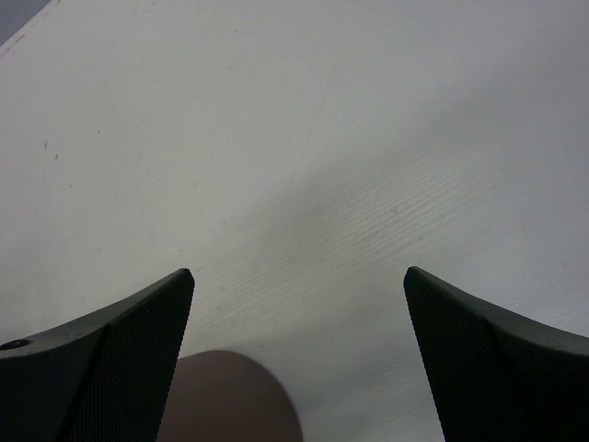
1. Need depth of the spot at column 483, row 233 from the camera.
A) 13.5 centimeters B) 119.2 centimeters C) 27.9 centimeters D) 57.7 centimeters
C) 27.9 centimeters
2. From the camera, how far is the spot at column 503, row 253?
A) 27.3 centimeters B) 200.4 centimeters C) 53.1 centimeters D) 103.1 centimeters
A) 27.3 centimeters
3. More than 10 centimeters between the camera and the spot at column 422, row 210?
A) No B) Yes
B) Yes
4. The spot at column 400, row 66 closer than 10 centimeters to the lens?
A) Yes B) No
B) No
5. Depth check: is the spot at column 501, row 278 in front of the spot at column 398, row 21 from the camera's point of view?
A) Yes B) No
A) Yes
